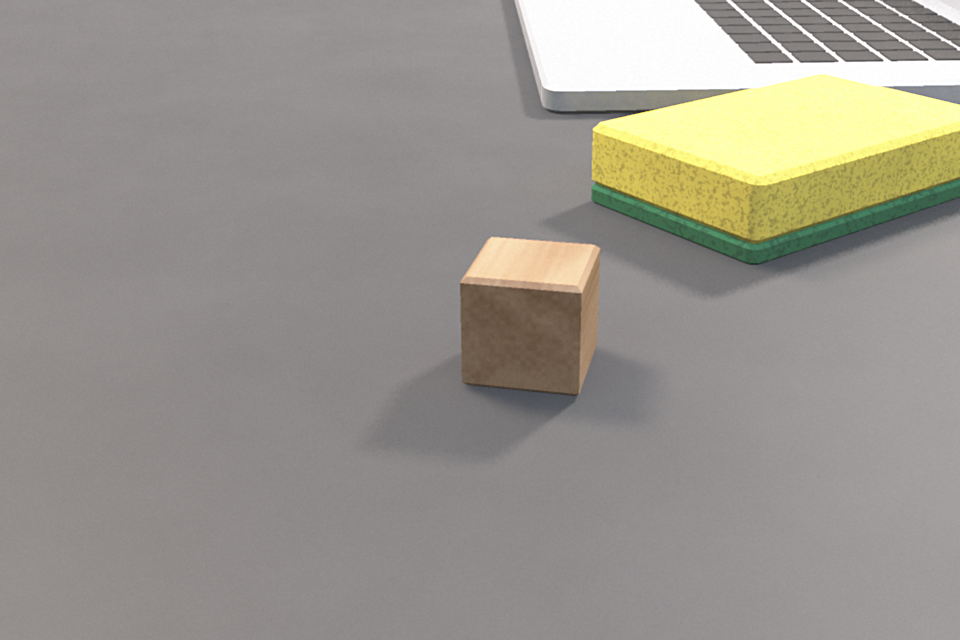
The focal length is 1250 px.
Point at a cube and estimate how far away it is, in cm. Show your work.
Pixel: (530, 315)
Opposite edges: (522, 390), (534, 240)
Size in pixels = √((534 - 522)² + (390 - 240)²) = 150 px
True size ≈ 3.6 cm
Distance from the camera = focal length × true size / size in pixels = 1250 × 3.6 / 150 = 30.0 cm
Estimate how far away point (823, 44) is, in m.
0.553
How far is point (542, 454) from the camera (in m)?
0.259
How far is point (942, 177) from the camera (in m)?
0.390
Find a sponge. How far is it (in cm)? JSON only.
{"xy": [779, 164], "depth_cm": 35.0}
